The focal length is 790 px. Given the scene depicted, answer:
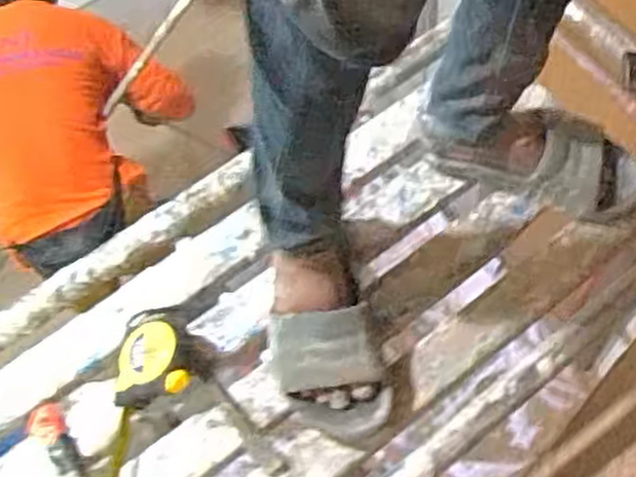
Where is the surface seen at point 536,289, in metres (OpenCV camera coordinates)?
(0.270, 0.063, 0.949)

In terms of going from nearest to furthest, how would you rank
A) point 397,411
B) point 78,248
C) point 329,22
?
point 329,22 < point 397,411 < point 78,248

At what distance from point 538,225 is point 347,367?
12.25 inches

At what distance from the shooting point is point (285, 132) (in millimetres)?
682

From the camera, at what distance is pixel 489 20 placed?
2.589ft

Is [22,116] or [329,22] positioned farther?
[22,116]

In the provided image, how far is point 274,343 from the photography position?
0.908 meters

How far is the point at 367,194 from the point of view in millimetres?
1030

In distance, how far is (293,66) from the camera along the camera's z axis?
0.620 m

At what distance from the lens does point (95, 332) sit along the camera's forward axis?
1.003 meters

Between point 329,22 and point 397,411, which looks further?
point 397,411

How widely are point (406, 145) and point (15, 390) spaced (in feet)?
1.815

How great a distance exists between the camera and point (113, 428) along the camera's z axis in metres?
0.921

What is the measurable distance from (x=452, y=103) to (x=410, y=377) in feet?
1.062

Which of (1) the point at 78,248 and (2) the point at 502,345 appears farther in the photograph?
(1) the point at 78,248

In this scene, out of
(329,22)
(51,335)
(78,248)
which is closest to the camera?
(329,22)

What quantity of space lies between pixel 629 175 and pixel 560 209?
97mm

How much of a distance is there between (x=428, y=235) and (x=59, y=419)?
47.2 cm

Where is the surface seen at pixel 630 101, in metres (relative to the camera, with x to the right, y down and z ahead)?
(0.472, -0.209, 1.141)

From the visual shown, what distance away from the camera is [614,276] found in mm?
938

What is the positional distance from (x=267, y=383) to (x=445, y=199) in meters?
0.317

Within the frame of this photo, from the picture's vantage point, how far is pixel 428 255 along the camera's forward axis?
3.224ft

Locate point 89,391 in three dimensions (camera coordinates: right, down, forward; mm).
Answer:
(-251, 171, 944)
